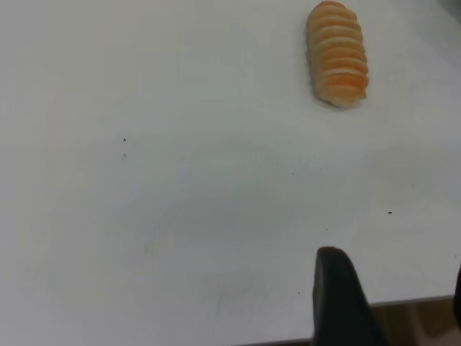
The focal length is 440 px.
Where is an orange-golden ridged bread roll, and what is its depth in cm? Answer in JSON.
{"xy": [335, 40], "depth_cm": 51.1}
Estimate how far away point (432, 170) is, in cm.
48.5
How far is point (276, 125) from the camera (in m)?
0.51
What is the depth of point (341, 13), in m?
0.54
